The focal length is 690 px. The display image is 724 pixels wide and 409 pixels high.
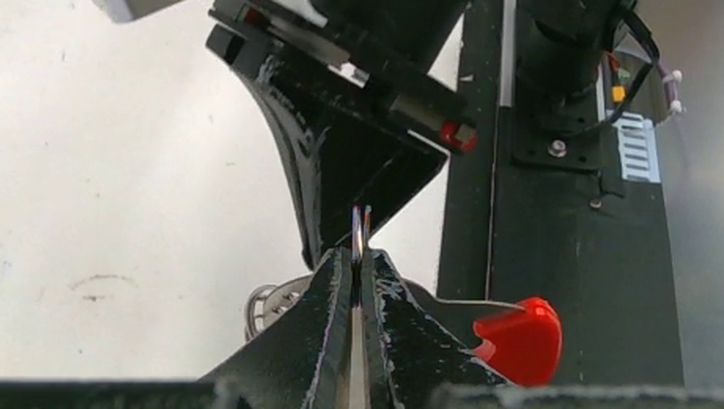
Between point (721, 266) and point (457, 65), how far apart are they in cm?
26.4

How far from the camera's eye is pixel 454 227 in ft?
1.657

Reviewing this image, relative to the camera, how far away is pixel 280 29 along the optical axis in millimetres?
233

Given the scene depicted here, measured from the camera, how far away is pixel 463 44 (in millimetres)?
608

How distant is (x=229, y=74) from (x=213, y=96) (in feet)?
0.089

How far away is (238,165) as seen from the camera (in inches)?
20.90

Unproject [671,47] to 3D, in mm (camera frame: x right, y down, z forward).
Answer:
(280, -142, 608)

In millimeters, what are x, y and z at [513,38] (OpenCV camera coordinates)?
(135, -148, 600)

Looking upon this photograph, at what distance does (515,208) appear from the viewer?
510mm

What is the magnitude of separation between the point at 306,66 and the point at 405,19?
0.041 m

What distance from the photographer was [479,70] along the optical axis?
0.592 meters

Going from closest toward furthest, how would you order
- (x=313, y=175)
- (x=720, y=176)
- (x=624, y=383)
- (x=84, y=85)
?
(x=313, y=175) → (x=624, y=383) → (x=720, y=176) → (x=84, y=85)

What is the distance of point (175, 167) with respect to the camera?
0.529m

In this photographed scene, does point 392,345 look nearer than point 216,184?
Yes

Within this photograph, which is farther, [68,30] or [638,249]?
[68,30]

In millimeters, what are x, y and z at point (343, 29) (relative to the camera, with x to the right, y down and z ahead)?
(-6, -61, 234)

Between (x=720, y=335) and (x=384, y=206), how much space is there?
294mm

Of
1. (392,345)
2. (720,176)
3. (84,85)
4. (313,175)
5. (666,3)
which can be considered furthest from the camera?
(666,3)

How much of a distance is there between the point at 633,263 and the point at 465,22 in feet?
0.888

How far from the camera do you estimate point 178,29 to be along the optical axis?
0.613 meters

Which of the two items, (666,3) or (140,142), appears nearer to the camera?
(140,142)

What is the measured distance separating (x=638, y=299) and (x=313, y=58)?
331 mm

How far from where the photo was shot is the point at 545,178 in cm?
52.6
